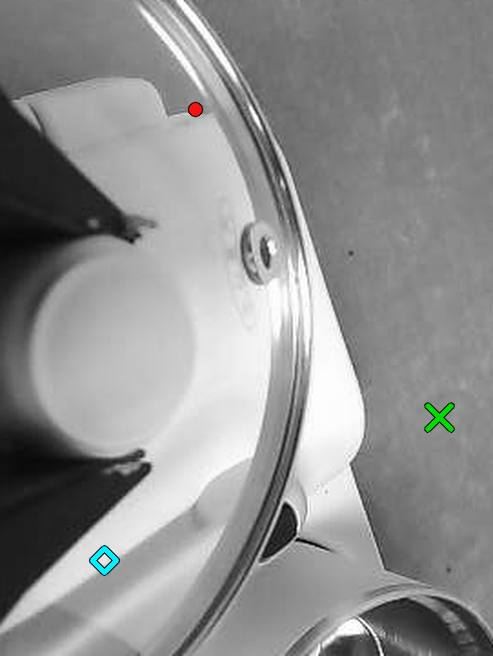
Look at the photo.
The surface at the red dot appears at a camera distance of 0.167 metres.
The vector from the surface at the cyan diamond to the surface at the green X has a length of 0.335 metres.
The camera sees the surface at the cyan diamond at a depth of 0.227 metres.
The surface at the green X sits 0.520 metres from the camera.
